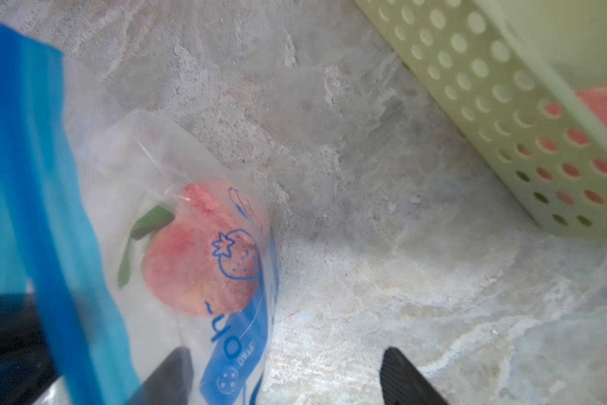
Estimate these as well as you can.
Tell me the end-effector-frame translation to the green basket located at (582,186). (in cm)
13.2 centimeters to the right, 3.7 centimeters up and 5.6 centimeters forward

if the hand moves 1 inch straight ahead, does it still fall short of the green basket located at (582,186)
Yes

